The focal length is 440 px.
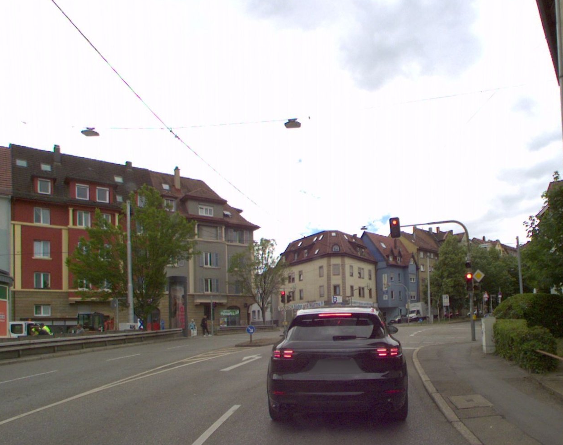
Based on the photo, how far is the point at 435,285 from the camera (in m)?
63.0

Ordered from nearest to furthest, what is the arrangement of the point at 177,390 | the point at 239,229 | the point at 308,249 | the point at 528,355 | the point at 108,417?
the point at 108,417 < the point at 528,355 < the point at 177,390 < the point at 239,229 < the point at 308,249

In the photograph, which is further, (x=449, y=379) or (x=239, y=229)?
(x=239, y=229)

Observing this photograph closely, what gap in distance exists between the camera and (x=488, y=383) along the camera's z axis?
7.38 metres

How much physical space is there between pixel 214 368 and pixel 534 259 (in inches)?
499

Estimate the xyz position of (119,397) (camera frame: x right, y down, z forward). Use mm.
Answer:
(-3089, 3322, 8249)

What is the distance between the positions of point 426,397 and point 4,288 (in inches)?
764

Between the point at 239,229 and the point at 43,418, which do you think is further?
the point at 239,229

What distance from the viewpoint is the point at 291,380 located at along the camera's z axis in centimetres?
544

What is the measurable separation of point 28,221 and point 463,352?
4660 centimetres

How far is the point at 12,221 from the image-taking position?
153ft

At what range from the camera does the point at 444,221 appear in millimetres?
20503

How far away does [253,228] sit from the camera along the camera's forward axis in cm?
6015

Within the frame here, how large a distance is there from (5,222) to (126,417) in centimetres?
4673

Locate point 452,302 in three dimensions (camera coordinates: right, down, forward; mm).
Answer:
(25277, 11354, 61467)

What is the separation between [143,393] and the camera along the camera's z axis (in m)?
8.54

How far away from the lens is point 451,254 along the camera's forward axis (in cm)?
6185

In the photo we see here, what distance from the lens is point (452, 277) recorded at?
6113 cm

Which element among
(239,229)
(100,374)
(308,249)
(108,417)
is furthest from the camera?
(308,249)

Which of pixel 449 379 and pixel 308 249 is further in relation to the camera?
pixel 308 249

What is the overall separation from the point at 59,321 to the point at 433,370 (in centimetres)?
4567

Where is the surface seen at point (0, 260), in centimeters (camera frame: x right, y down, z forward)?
(-2674, 402, 4519)

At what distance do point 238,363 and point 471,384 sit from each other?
773 centimetres
